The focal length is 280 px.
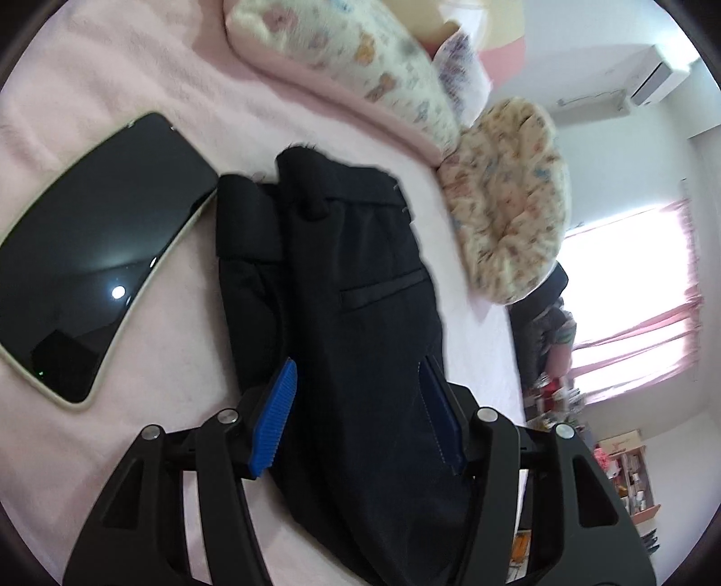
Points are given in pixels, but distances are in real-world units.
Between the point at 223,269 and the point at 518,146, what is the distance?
684 mm

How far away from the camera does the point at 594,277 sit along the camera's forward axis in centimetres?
171.0

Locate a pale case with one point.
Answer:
(90, 257)

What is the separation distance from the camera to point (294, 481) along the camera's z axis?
11.8 cm

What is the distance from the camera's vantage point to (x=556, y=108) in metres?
1.459

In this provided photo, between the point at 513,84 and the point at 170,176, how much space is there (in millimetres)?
1917

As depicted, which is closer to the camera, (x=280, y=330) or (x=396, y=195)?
(x=280, y=330)

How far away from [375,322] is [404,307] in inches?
1.58

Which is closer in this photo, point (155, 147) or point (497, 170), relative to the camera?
point (155, 147)

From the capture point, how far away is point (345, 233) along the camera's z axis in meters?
0.168

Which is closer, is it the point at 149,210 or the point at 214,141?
the point at 149,210

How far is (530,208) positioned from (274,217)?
599 mm

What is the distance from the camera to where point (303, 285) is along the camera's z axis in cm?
13.6

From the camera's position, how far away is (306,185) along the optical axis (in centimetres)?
15.2

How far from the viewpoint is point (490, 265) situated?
0.574m

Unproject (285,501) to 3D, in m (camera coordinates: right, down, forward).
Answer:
(-0.041, 0.116, 0.118)

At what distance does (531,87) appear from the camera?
1155mm

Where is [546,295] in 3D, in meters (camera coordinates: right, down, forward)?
(1.160, 0.011, 1.433)
